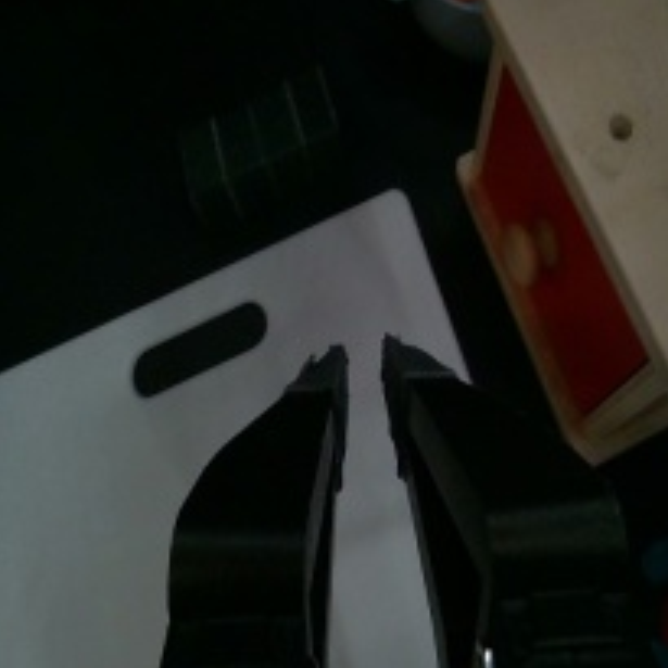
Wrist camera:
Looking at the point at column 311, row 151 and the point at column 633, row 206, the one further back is the point at column 311, row 151.
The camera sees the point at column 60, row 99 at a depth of 369 millimetres.
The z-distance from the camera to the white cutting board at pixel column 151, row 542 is 273 millimetres.
